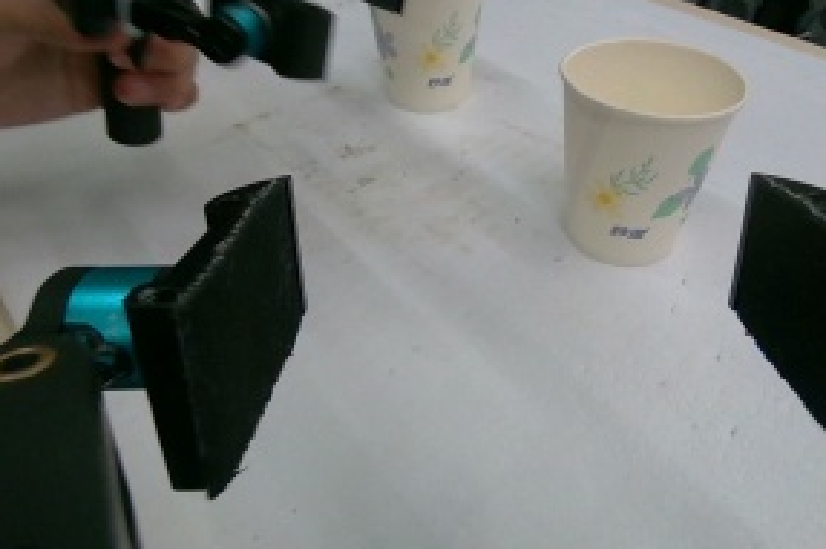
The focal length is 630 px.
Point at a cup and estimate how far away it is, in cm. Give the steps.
Location: (654, 96)
Edges: (653, 41), (653, 260)
Apparent size = 260 − 41 = 219 px
Physical size ≈ 9.6 cm
Depth = focal length × physical size ÷ apparent size = 630 × 9.6 ÷ 219 = 27.6 cm
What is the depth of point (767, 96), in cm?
40.8
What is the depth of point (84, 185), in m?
0.320
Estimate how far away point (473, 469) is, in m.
0.206
